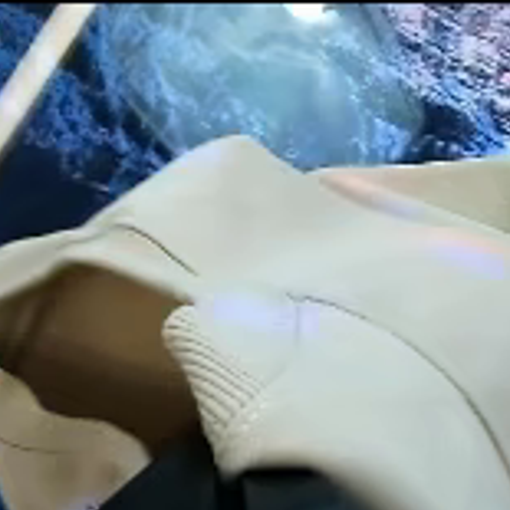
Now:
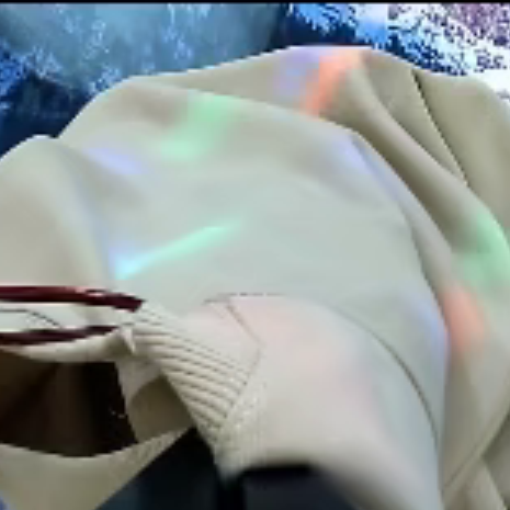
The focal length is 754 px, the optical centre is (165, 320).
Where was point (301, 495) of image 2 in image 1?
on the gripper
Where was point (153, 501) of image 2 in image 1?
on the gripper
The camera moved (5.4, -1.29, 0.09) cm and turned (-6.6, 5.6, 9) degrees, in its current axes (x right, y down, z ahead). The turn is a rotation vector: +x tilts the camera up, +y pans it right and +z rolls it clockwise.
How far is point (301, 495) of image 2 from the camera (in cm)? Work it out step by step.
Match in image 1: it moves with the camera, so can't triangulate
Depth: about 12.0 cm
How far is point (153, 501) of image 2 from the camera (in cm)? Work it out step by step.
Match in image 1: it moves with the camera, so can't triangulate
Depth: about 11.9 cm
